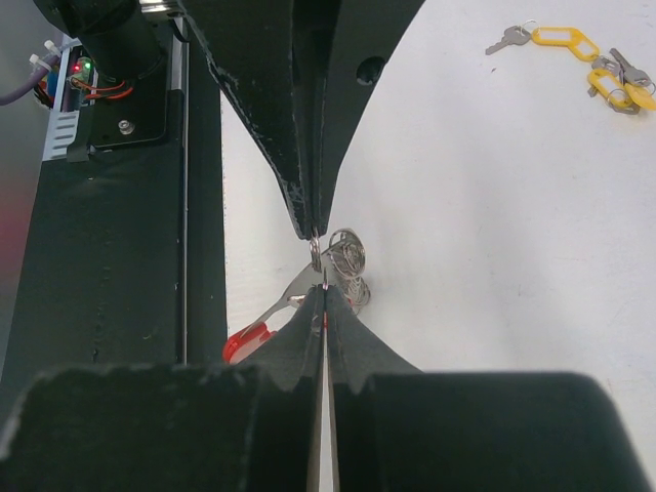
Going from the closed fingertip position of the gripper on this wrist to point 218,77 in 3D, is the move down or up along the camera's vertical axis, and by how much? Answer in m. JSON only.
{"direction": "up", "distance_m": 0.059}

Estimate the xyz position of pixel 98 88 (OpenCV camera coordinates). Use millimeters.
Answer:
(-223, -158, 384)

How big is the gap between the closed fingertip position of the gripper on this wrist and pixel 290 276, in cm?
17.1

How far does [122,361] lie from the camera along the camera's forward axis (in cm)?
29.3

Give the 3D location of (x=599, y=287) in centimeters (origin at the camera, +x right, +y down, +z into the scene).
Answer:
(20.8, 2.8, 30.5)

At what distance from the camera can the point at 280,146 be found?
120 millimetres

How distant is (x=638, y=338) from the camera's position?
0.950 feet

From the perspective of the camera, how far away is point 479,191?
34.0 centimetres

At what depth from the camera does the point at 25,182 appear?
1.175ft

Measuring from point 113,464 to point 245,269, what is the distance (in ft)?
0.977

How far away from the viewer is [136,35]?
35.6 centimetres

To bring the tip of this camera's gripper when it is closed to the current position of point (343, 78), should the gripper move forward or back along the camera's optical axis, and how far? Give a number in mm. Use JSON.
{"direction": "back", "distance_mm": 47}

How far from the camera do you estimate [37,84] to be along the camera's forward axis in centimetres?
40.7

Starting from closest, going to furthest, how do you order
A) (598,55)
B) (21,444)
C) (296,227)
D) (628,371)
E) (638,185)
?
1. (21,444)
2. (296,227)
3. (628,371)
4. (638,185)
5. (598,55)

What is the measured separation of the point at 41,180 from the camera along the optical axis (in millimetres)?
356

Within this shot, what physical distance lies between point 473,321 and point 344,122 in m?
0.227

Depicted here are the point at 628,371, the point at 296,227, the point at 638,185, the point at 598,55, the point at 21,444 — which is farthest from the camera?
the point at 598,55

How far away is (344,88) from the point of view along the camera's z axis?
106 mm

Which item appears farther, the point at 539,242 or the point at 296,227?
the point at 539,242

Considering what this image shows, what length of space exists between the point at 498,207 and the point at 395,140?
0.108 metres

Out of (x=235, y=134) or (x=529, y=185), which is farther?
(x=235, y=134)

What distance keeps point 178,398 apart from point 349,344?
63mm

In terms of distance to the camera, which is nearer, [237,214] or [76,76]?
[237,214]

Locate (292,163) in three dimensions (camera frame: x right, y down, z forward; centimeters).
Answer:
(-1.2, -2.8, 12.7)

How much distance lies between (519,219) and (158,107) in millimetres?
340

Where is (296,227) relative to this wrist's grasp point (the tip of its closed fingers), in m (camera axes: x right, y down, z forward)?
(-0.011, -0.027, 0.010)

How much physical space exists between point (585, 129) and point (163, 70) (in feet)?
1.325
